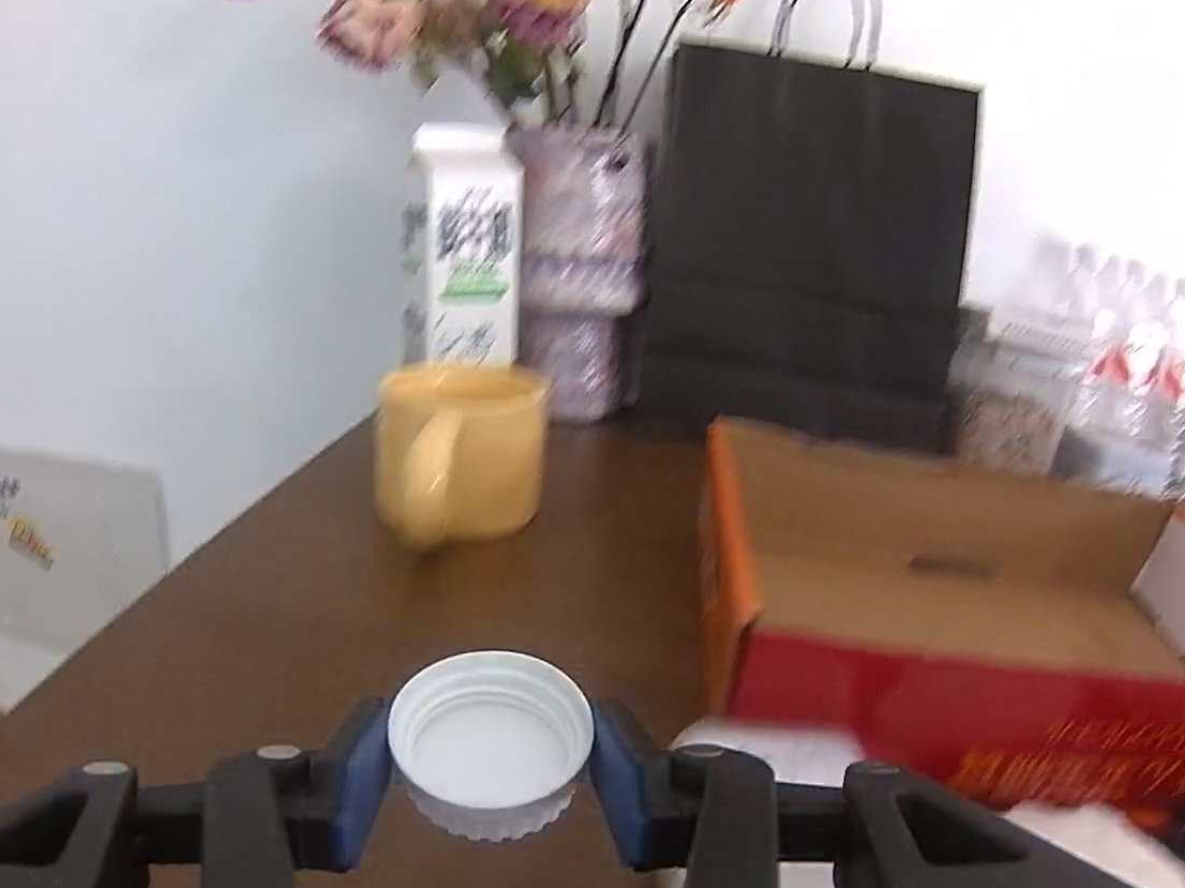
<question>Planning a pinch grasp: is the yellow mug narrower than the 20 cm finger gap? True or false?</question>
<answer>true</answer>
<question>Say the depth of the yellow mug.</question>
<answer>~41 cm</answer>
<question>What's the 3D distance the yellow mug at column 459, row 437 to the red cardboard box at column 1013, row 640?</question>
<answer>~32 cm</answer>
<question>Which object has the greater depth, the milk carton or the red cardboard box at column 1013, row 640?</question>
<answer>the milk carton</answer>
